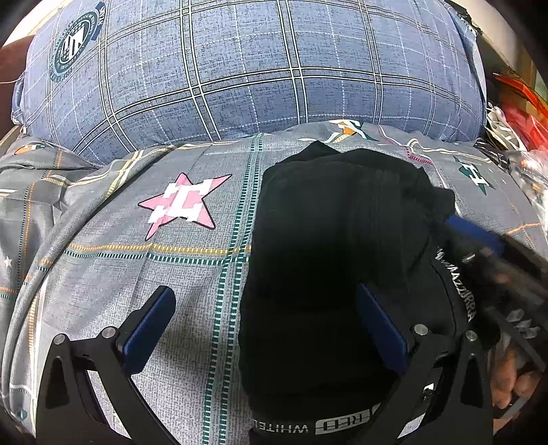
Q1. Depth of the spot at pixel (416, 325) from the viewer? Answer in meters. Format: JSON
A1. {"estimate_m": 0.063}

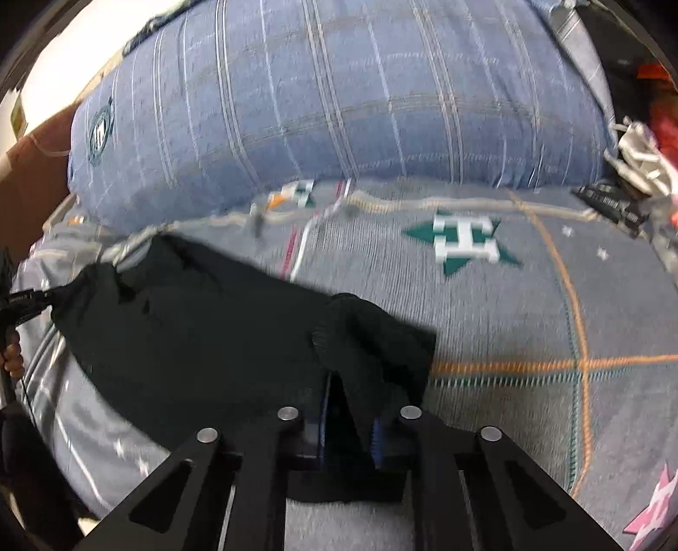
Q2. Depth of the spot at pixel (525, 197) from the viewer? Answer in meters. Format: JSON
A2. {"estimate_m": 0.273}

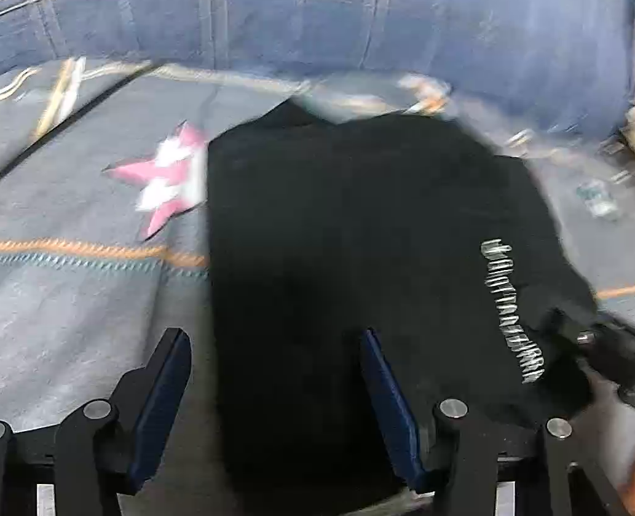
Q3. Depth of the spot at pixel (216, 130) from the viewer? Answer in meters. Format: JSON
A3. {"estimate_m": 0.238}

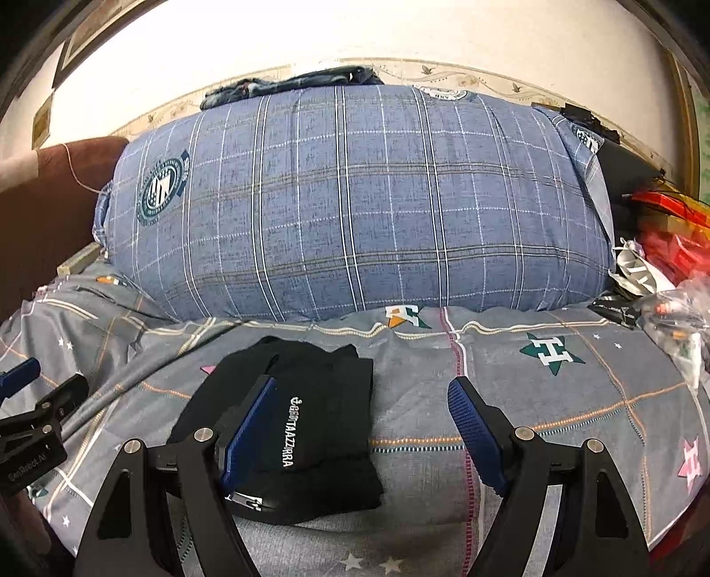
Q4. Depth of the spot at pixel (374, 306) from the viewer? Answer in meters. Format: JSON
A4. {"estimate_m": 0.488}

